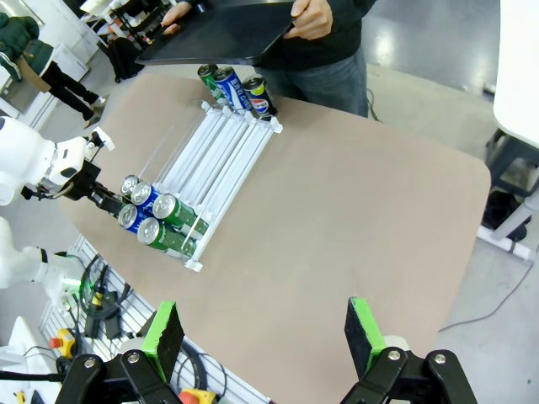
(1) Cropping slivers off the image's upper edge, which object is lost sooner, the green can seen at (154,235) or the Pepsi can seen at (255,87)?
Solution: the Pepsi can
(2) After a 90-degree counterclockwise rotation of the image, is the Pepsi can seen at (255,87) positioned above or below the green can seen at (154,235)?
Solution: above
(3) Which has fewer pixel columns between it and the image's right edge: the Pepsi can seen at (255,87) or the green can seen at (154,235)?
Solution: the Pepsi can
